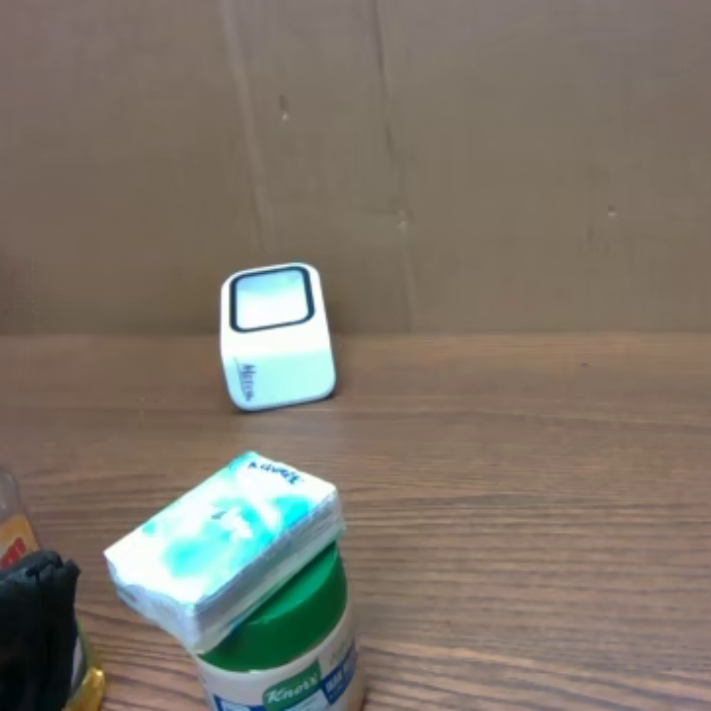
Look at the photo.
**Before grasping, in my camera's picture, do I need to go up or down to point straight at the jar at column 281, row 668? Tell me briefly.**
Needs to go down.

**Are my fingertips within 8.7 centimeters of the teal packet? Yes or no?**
No.

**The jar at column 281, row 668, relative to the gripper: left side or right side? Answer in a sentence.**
The answer is left.

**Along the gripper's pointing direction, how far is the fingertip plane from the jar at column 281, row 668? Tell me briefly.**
Roughly 9 centimeters.

